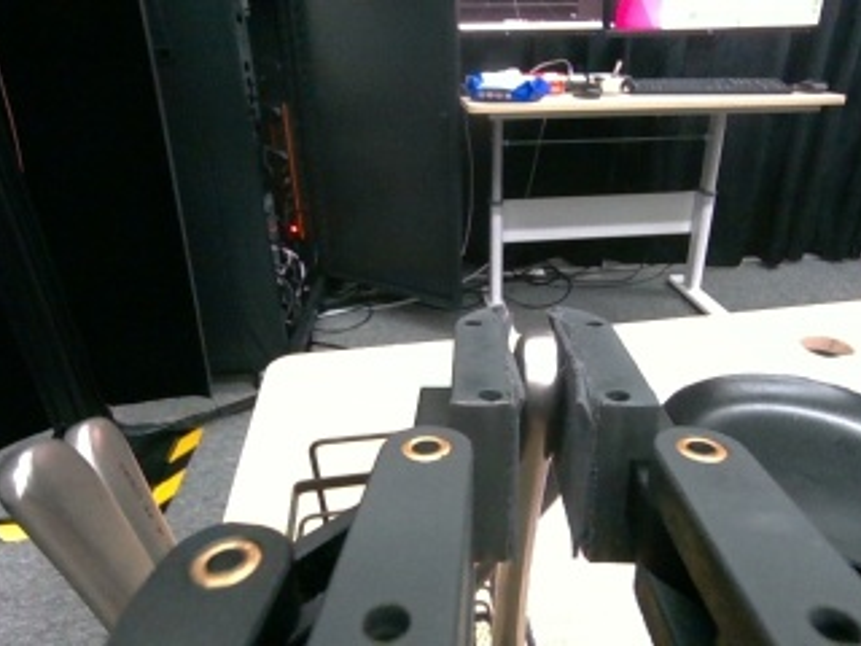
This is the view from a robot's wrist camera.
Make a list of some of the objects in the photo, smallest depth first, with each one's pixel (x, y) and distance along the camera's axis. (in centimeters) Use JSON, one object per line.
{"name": "black keyboard", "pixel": [633, 84], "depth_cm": 156.6}
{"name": "black server cabinet", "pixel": [375, 82], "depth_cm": 164.6}
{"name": "white desk", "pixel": [663, 213], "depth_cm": 202.8}

